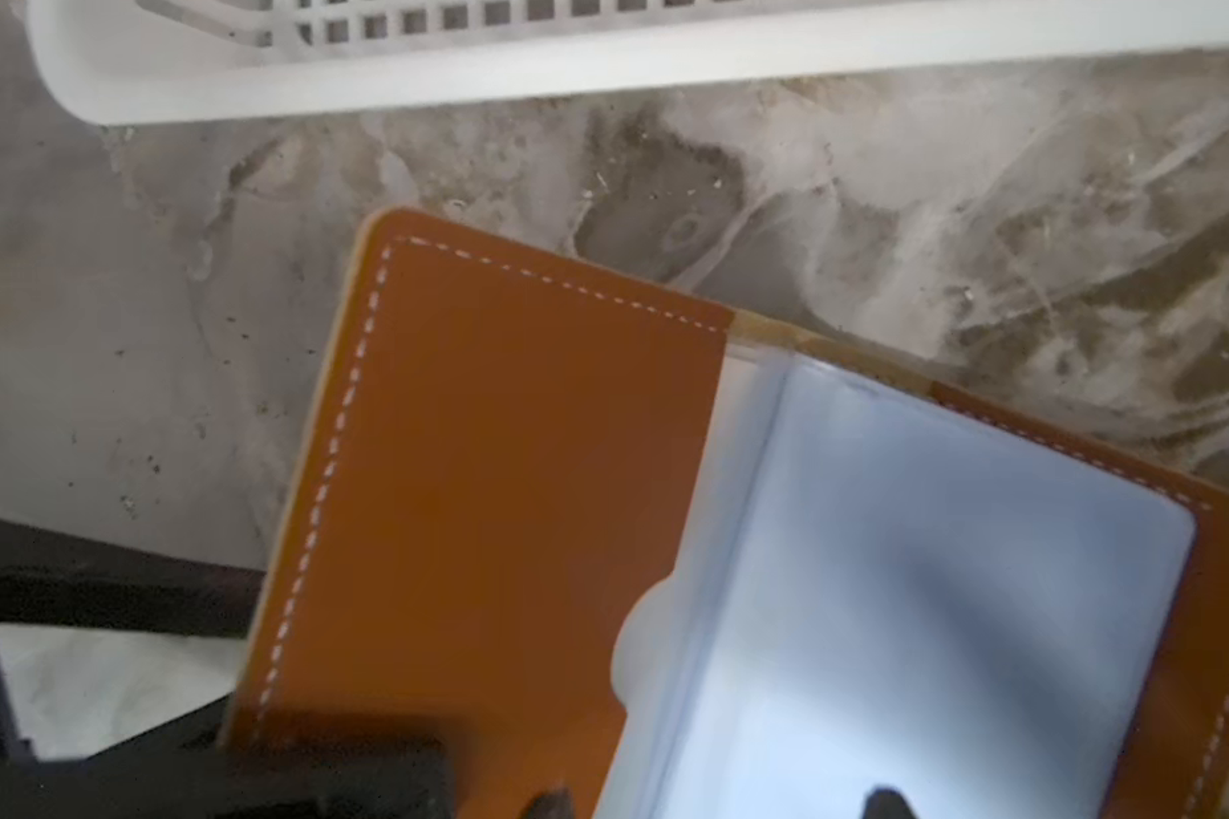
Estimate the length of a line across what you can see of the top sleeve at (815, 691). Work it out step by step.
Physical size ≈ 7.6 cm
Edge pixels: (626, 621), (1104, 800)
Size in pixels = √((1104 − 626)² + (800 − 621)²) = 510 px
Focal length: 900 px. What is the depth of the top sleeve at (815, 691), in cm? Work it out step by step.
Distance = focal length × physical size / size in pixels = 900 × 7.6 / 510 = 13.4 cm
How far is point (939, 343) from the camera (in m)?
0.156
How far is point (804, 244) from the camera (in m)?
0.162
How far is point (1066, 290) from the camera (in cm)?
15.0
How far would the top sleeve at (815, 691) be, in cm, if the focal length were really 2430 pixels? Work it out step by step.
Distance = focal length × physical size / size in pixels = 2430 × 7.6 / 510 = 36.2 cm
